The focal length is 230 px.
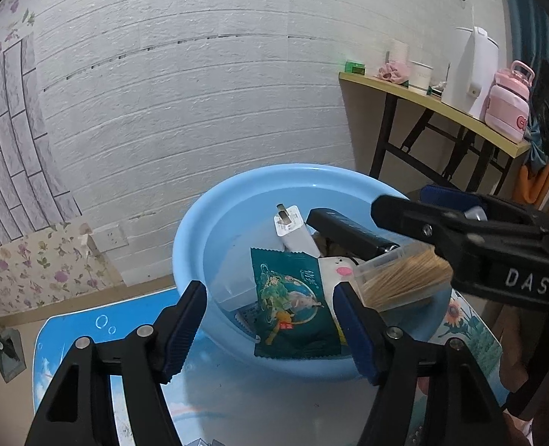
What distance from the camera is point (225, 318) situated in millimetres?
144

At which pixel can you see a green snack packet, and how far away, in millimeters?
[292, 308], 132 millimeters

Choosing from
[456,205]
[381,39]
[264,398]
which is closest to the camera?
[456,205]

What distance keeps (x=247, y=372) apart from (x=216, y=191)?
0.616 ft

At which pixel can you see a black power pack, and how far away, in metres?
(347, 232), 0.194 metres

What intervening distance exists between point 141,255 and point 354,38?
41.41 inches

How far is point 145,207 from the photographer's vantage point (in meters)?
0.629

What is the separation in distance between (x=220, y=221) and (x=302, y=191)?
113 millimetres

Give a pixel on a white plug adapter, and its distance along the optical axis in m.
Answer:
(294, 232), 0.203 m

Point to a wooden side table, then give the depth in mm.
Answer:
[430, 103], 397 mm

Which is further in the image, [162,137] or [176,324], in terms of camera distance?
[162,137]

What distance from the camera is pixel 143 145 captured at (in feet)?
1.709

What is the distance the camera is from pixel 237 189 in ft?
0.865

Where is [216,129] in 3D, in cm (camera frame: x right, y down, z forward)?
(-15.9, -25.9, 59.2)

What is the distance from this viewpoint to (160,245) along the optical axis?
2.421ft

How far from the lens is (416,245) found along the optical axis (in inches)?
5.28

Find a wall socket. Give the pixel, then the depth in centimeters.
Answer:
(110, 238), 62.5 centimeters

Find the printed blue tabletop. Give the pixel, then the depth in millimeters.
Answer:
[230, 406], 156 millimeters

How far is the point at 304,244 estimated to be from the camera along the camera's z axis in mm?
207

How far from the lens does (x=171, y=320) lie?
0.262ft

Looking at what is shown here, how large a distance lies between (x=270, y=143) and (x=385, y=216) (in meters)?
0.635

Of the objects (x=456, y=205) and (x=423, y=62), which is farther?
(x=423, y=62)

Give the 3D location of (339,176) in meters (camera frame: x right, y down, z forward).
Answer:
(0.083, -0.059, 0.285)
